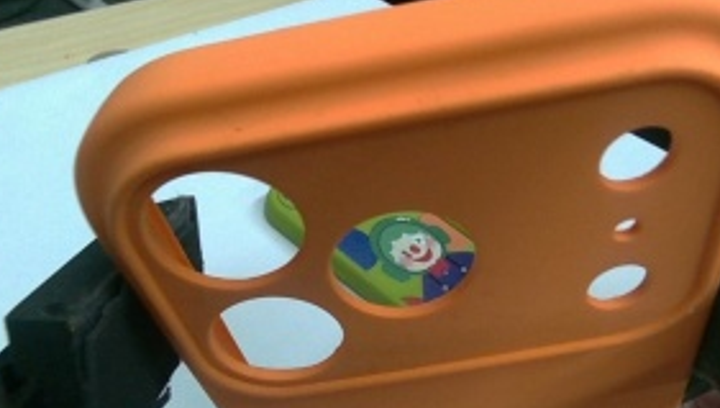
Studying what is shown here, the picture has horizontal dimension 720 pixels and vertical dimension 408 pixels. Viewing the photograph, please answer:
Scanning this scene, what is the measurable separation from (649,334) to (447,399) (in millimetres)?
31

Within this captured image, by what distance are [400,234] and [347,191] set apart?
0.231 m

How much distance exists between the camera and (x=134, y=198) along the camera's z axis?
0.202 ft

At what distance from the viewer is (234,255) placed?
0.272m

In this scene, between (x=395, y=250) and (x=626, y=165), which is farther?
(x=626, y=165)

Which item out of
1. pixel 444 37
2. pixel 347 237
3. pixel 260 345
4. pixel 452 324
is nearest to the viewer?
pixel 444 37

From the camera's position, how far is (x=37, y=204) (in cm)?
26.8

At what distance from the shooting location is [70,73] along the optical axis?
1.130ft

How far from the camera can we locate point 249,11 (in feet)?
1.667

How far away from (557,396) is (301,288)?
4.6cm

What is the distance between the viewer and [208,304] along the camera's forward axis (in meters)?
0.073

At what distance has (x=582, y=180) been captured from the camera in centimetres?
6.1

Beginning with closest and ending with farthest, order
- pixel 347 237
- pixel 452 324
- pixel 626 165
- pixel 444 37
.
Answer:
pixel 444 37 < pixel 452 324 < pixel 347 237 < pixel 626 165

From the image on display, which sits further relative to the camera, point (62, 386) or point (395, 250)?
point (395, 250)

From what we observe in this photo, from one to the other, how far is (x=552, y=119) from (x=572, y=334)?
37 millimetres

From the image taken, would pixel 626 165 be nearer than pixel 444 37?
No

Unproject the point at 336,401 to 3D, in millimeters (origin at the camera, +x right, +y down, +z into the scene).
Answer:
(-3, 30, 85)

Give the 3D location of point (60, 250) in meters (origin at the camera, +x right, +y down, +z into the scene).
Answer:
(-0.133, 0.020, 0.252)

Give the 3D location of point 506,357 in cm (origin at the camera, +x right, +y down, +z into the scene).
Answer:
(2.1, 2.3, 8.1)

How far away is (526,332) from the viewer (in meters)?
0.078

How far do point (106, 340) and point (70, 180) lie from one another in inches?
9.59

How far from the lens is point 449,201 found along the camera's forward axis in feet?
0.206

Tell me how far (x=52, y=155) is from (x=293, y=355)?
167 mm
